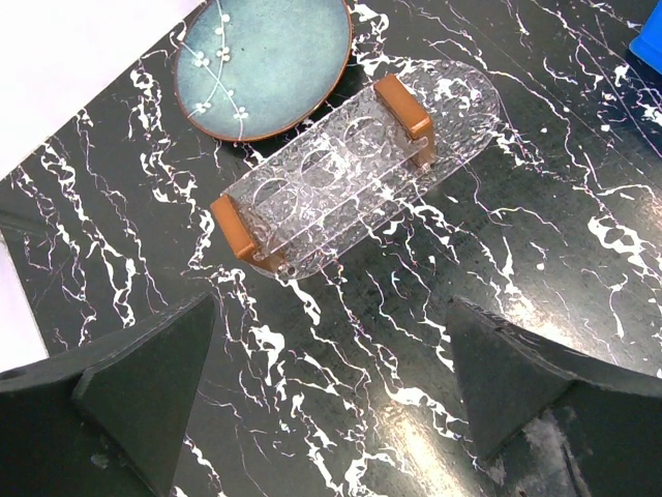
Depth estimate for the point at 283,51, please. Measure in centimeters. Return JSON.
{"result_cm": 45.3}
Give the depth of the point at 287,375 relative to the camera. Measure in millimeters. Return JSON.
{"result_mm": 383}
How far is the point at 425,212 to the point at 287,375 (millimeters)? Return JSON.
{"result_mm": 202}
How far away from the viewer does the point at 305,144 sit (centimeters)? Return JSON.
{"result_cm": 34.7}
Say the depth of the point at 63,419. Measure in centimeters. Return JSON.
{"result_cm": 6.7}
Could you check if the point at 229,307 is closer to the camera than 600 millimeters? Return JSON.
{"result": true}
